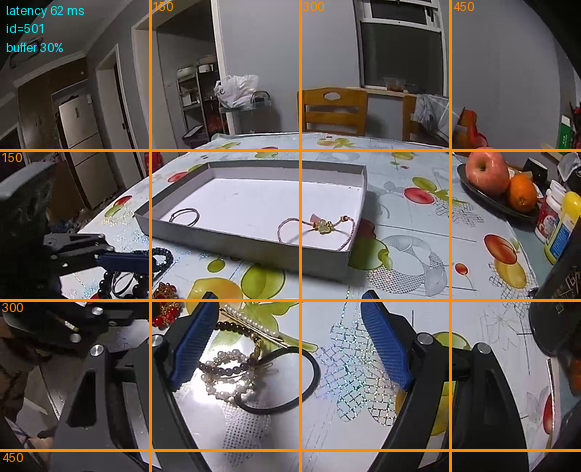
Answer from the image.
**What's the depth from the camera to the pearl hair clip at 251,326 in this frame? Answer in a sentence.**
Its depth is about 16.3cm.

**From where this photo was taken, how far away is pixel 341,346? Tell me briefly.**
About 14.6cm.

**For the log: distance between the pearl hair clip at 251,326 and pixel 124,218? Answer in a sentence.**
The distance is about 35.5cm.

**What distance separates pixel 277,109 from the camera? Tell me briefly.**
Somewhere near 130.5cm.

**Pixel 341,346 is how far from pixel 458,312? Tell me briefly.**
11.3cm

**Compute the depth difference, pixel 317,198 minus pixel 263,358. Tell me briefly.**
16.6cm more distance.

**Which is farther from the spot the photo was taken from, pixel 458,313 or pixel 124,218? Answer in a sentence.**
The farther one is pixel 124,218.

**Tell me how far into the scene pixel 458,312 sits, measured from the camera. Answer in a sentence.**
The camera is 14.7cm from pixel 458,312.

